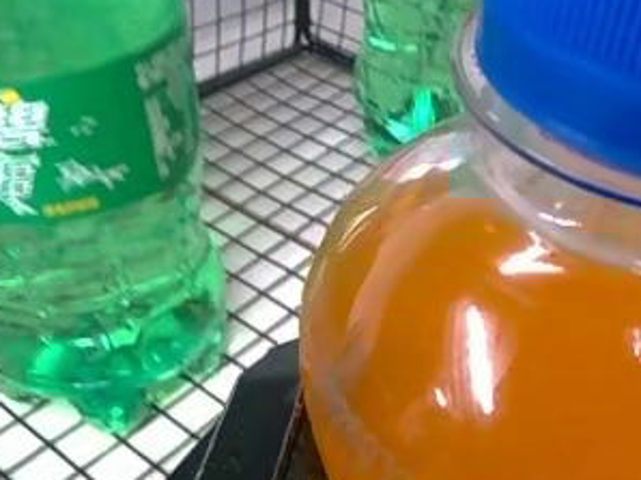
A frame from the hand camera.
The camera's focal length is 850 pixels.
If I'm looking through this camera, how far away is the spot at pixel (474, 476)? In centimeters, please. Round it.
Estimated at 6 centimeters.

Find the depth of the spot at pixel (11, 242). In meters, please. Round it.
Its depth is about 0.20 meters.

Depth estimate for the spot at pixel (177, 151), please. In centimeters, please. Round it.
I'd estimate 21 centimeters.

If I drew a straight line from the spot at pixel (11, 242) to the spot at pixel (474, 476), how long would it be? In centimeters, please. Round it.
Roughly 16 centimeters in a straight line.

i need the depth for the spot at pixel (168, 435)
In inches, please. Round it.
9 inches, roughly.

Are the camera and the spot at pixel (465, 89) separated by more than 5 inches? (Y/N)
N.

